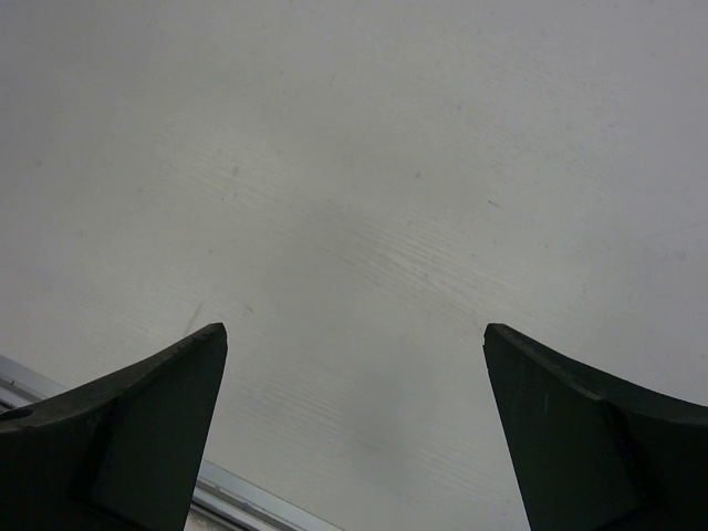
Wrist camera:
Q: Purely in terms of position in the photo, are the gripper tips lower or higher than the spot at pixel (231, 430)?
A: higher
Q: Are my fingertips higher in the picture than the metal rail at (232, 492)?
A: yes
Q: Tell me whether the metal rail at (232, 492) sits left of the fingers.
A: yes
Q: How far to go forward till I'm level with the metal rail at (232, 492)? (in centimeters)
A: 0.8cm
